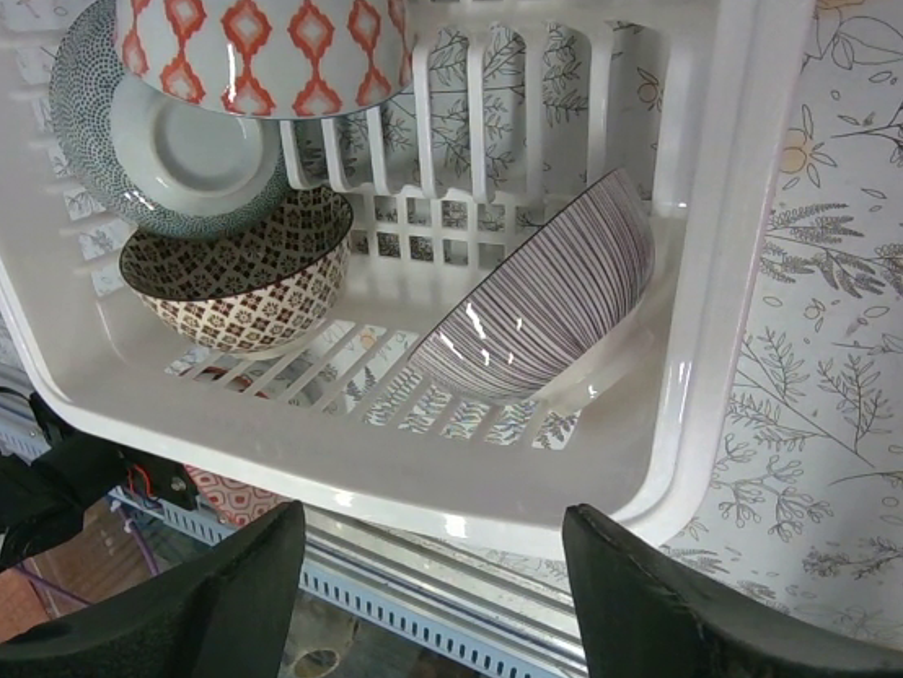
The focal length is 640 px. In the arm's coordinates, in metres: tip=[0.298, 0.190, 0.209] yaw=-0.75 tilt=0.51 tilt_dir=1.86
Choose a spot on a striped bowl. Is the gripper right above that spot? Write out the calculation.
Striped bowl: at (577, 277)
Where the gripper would land: (553, 289)
Gap right in the image: about 0.006 m
Gap up in the image: about 0.003 m
Image right, in the arm's axes = (cos(yaw), sin(yaw)) = (cos(-0.75), sin(-0.75)) = (0.732, -0.682)
Image up, in the arm's axes = (-sin(yaw), cos(yaw)) = (0.682, 0.732)
Move = gap right * image right + gap up * image up = 0.006 * (0.732, -0.682) + 0.003 * (0.682, 0.732) = (0.006, -0.002) m
New position = tip + move = (0.298, 0.190) + (0.006, -0.002) = (0.304, 0.188) m
Distance to move = sqrt(0.006^2 + (-0.002)^2) = 0.006 m
Lined up (within 0.02 m)? 0.006 < 0.02, so yes
